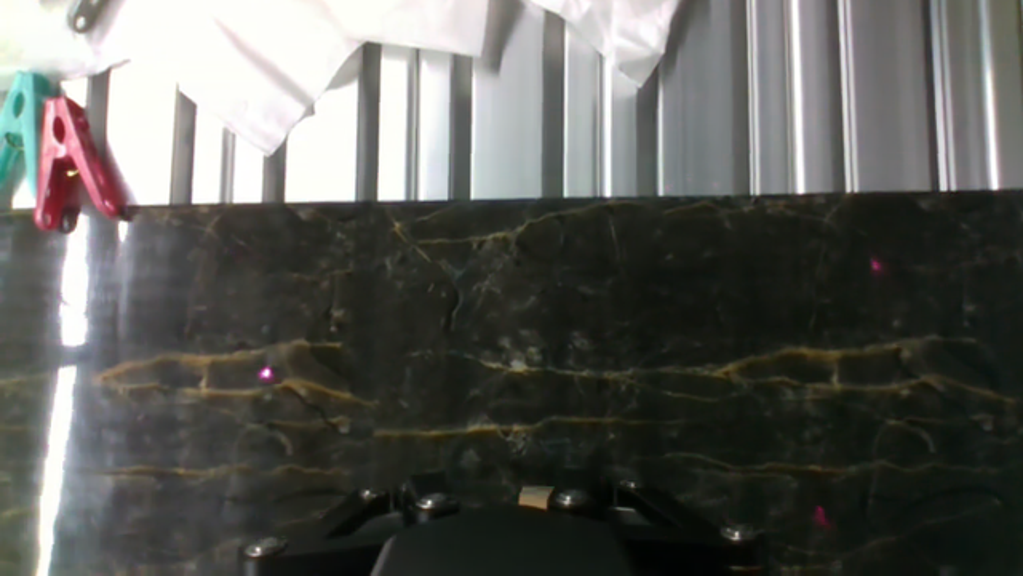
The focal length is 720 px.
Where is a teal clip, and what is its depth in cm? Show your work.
Location: (34, 88)
Edge pixels: (7, 206), (35, 73)
Span in pixels = √((35 − 7)² + (206 − 73)²) = 136 px
Actual span ≈ 5.8 cm
Depth = focal length × actual span ÷ span in pixels = 720 × 5.8 ÷ 136 = 30.7 cm
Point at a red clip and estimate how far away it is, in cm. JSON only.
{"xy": [69, 154], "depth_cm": 29.9}
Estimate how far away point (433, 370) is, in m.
0.295
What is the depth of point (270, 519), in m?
0.291
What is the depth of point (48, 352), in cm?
30.1
